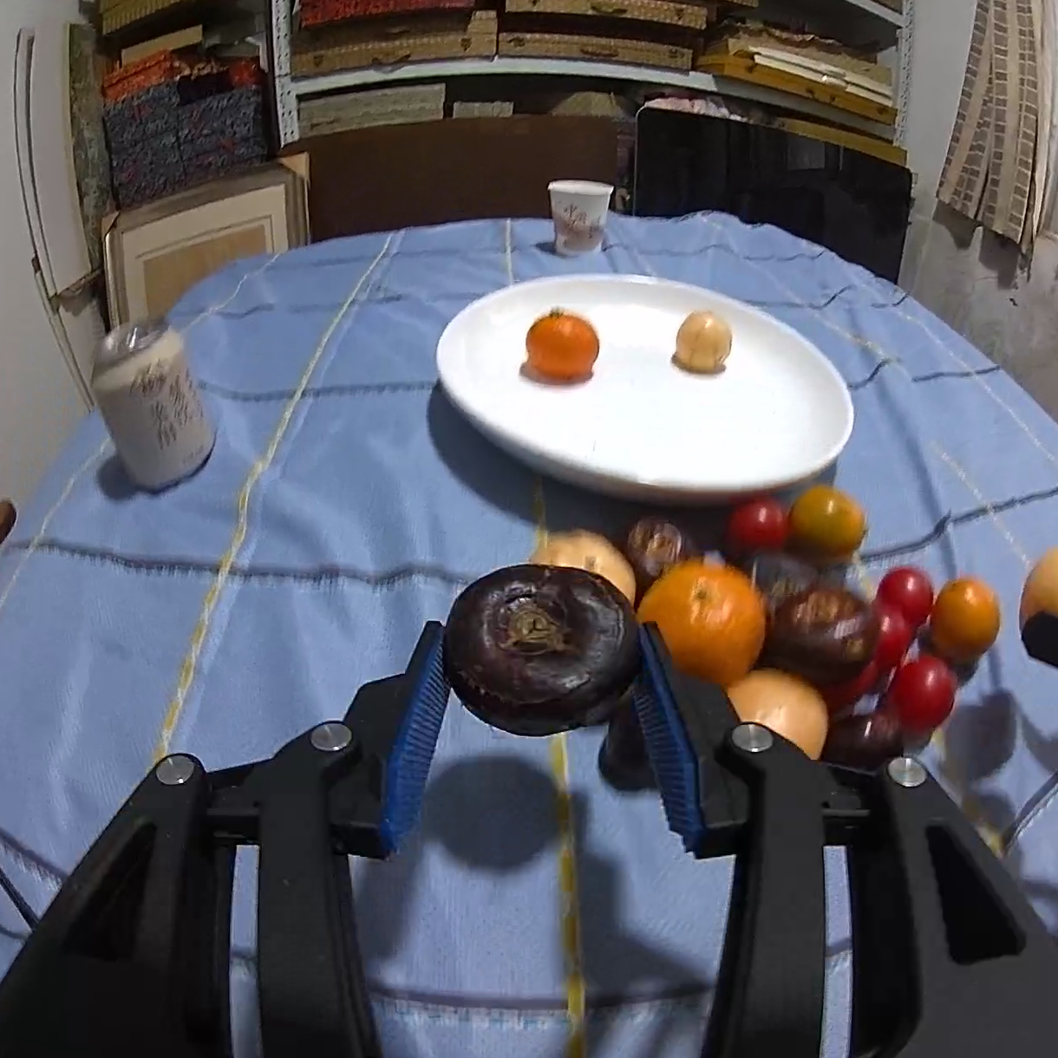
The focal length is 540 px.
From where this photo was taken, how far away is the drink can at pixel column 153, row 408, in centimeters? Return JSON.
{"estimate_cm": 23.4}
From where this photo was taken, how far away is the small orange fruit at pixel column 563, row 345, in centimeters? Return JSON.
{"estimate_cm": 31.0}
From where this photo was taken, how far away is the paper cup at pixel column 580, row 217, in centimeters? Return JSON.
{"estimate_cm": 52.6}
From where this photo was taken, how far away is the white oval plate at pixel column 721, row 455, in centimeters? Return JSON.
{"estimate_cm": 28.1}
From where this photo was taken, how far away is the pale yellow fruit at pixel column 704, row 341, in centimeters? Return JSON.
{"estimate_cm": 33.0}
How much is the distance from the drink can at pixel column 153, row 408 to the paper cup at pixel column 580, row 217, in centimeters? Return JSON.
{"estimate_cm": 47.0}
